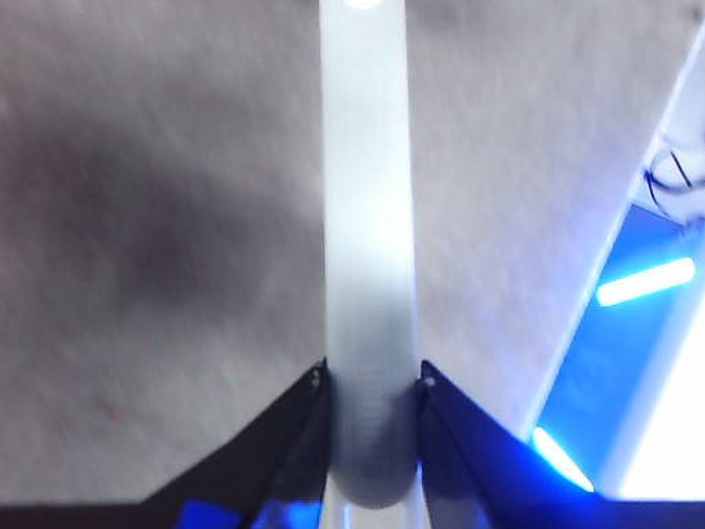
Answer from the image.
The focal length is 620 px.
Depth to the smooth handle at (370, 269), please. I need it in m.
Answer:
0.12 metres.
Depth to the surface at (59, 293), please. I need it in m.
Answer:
0.24 metres.
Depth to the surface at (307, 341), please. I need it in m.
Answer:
0.24 metres.
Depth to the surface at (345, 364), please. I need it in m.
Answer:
0.12 metres.
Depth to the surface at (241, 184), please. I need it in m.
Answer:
0.24 metres.
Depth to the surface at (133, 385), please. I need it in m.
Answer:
0.24 metres.
